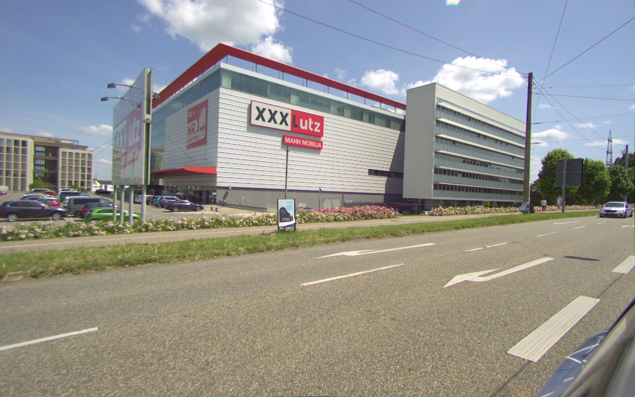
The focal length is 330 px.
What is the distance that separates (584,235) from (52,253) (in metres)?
17.8

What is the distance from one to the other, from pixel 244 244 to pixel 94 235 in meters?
5.80

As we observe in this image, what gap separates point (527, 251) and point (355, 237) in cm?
511

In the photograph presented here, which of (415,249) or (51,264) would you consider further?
(415,249)

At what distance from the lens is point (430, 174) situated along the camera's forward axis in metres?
72.1

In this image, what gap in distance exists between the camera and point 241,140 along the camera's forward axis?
6111cm

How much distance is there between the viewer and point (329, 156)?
246ft

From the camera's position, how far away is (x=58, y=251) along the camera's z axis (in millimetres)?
7132

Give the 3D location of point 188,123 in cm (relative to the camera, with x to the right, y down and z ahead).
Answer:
(-2675, -1461, 7022)

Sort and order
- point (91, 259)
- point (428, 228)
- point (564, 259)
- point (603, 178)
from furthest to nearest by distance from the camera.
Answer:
1. point (603, 178)
2. point (428, 228)
3. point (564, 259)
4. point (91, 259)

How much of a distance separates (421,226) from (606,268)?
7.82 metres

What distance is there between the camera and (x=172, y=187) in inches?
3110

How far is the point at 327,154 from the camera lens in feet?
245

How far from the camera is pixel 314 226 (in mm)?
14307

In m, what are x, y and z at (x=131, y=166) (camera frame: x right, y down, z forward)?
(-7.67, -1.15, 13.82)

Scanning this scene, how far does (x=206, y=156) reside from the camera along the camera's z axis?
61887 mm

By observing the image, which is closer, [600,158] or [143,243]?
[143,243]

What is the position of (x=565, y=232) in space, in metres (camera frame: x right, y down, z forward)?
(11.23, 1.61, 14.61)

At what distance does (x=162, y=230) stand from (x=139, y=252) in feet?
17.1

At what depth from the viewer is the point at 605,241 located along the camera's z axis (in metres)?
11.7

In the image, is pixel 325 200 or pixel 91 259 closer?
pixel 91 259

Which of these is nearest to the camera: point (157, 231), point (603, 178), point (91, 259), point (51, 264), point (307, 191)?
point (51, 264)

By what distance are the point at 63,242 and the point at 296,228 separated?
749cm
